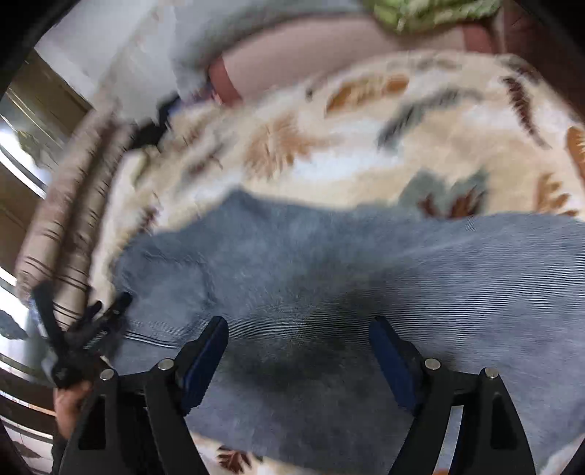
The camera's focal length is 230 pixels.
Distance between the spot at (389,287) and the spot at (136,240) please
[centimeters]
30.4

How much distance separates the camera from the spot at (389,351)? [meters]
0.085

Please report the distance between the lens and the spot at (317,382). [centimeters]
12.8

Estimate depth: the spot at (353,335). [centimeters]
13.3

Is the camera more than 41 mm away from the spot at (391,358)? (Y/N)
Y

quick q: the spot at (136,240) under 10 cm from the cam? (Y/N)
N

